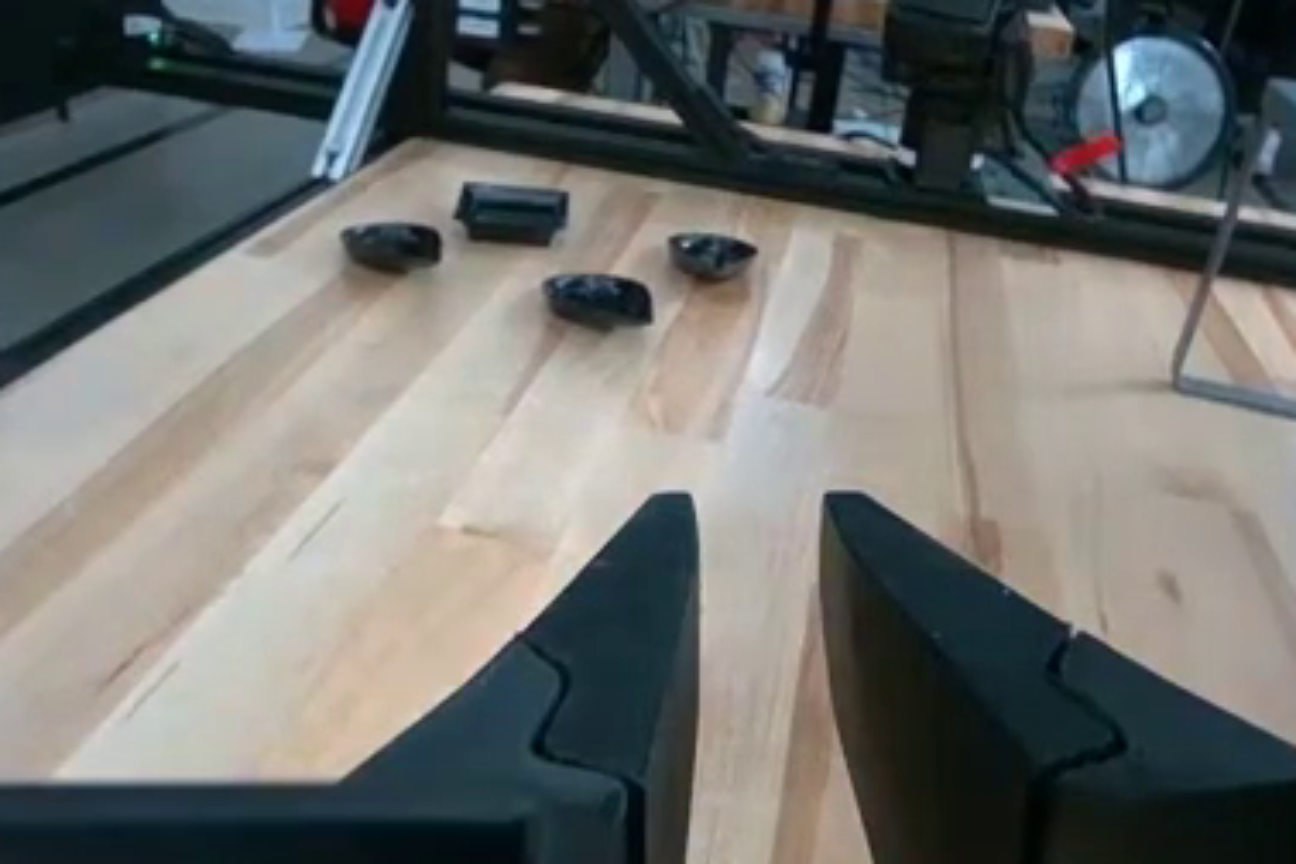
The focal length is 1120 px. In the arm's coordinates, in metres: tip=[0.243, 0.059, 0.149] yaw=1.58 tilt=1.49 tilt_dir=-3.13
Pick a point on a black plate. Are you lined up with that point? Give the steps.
Black plate: at (601, 303)
Where the gripper would land if lowered straight down: below the picture
Error right in the picture ~ -0.039 m
Error up in the picture ~ 0.412 m
Picture right, in the arm's axes = (cos(yaw), sin(yaw)) = (cos(1.58), sin(1.58)) = (-0.009, 1.000)
Picture up, in the arm's axes = (-sin(yaw), cos(yaw)) = (-1.000, -0.009)
Move = error right * picture right + error up * picture up = -0.039 * (-0.009, 1.000) + 0.412 * (-1.000, -0.009) = (-0.412, -0.043) m
New position = tip + move = (0.243, 0.059) + (-0.412, -0.043) = (-0.169, 0.016) m
Length of the move = sqrt((-0.412)**2 + (-0.043)**2) = 0.414 m
Lined up (within 0.02 m)? 0.414 >= 0.02, so no
